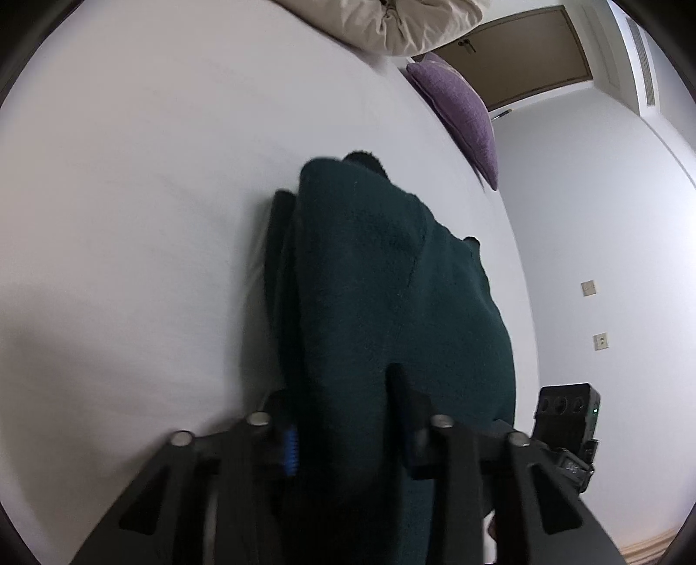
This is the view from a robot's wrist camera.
Kindly provide the distance between the purple cushion at column 461, row 113 and the dark green knitted garment at column 383, row 278. Answer in centimeters. Use a full sentence.
Answer: The purple cushion at column 461, row 113 and the dark green knitted garment at column 383, row 278 are 68.4 cm apart.
Please tell me the depth of the dark green knitted garment at column 383, row 278 as seen from the camera. Answer in centimeters. Use a full sentence.
Answer: In camera coordinates, the dark green knitted garment at column 383, row 278 has a depth of 11.4 cm.
In terms of distance to the camera, which is greater: pixel column 242, row 227 or the purple cushion at column 461, row 113? Use a full sentence.
Answer: Seen from the camera, of pixel column 242, row 227 and the purple cushion at column 461, row 113 the further one is the purple cushion at column 461, row 113.
Estimate the true distance between the white bed sheet at column 130, row 217 and pixel column 552, row 237. Answer in centimeters. Use a full sentence.
Answer: Measured in 3D, the distance from the white bed sheet at column 130, row 217 to pixel column 552, row 237 is 202.3 cm.
Give me the range from the camera to the white bed sheet at column 130, row 217. Answer in centimeters. Use a full sentence.
Answer: The white bed sheet at column 130, row 217 has a depth from the camera of 7.0 cm.
Is pixel column 521, row 390 farther from the camera than pixel column 290, row 142? True or false?
Answer: True.
Estimate the camera's range to pixel column 242, row 136. Answer in centimeters. Use a full sentence.
Answer: Looking through the camera, pixel column 242, row 136 is about 11.4 cm away.
How far away from the viewer does pixel column 552, row 237 sit? Answer in centimeters. Use a full sentence.
Answer: Pixel column 552, row 237 lies at roughly 139.4 cm from the camera.
